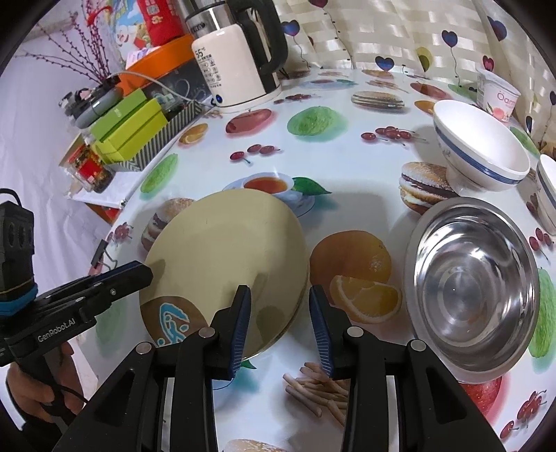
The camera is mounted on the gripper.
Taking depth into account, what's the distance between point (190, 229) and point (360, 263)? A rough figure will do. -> 14 centimetres
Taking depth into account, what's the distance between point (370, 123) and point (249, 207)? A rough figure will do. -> 21 centimetres
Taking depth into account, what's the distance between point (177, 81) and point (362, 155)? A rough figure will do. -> 52 centimetres
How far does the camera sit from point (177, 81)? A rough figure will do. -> 41 centimetres
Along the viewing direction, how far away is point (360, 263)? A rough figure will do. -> 16 centimetres
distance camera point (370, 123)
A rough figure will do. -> 25 centimetres
